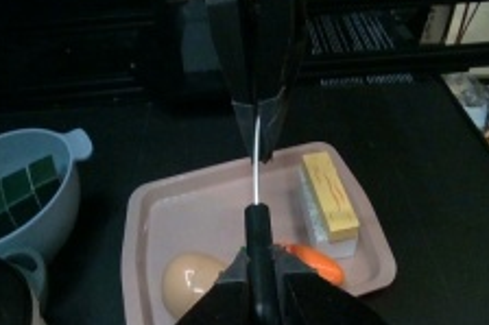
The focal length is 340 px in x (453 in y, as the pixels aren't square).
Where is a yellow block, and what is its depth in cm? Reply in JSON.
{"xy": [337, 214], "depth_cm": 32.6}
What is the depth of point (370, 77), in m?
0.524
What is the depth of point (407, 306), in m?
0.306
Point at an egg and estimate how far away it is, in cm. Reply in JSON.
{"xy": [191, 275], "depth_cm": 28.2}
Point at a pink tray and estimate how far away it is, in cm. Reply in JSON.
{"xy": [201, 210], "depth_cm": 38.4}
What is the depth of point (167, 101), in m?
0.495
